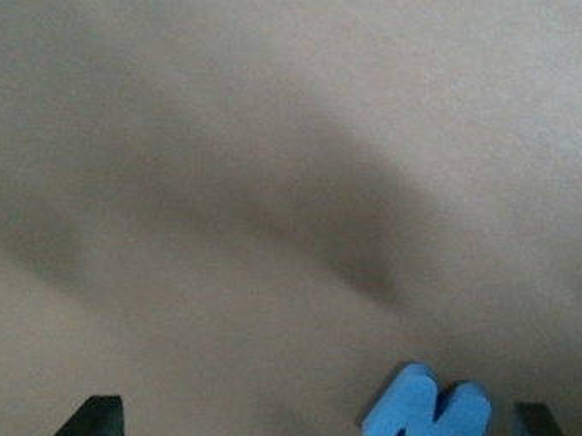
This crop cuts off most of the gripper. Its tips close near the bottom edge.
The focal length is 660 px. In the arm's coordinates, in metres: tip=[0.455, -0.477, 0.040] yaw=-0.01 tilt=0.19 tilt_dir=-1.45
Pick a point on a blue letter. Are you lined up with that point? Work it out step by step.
Blue letter: at (427, 416)
Where the gripper would land: (324, 337)
Error right in the picture: about 0.032 m
Error up in the picture: about -0.026 m
Picture right, in the arm's axes = (cos(yaw), sin(yaw)) = (cos(-0.01), sin(-0.01)) = (1.000, -0.010)
Picture up, in the arm's axes = (-sin(yaw), cos(yaw)) = (0.010, 1.000)
Move = error right * picture right + error up * picture up = 0.032 * (1.000, -0.010) + (-0.026) * (0.010, 1.000) = (0.032, -0.026) m
Target = tip + move = (0.455, -0.477) + (0.032, -0.026) = (0.487, -0.503) m
Length of the move = sqrt(0.032^2 + (-0.026)^2) = 0.041 m
Lined up (within 0.02 m)? 0.041 >= 0.02, so no
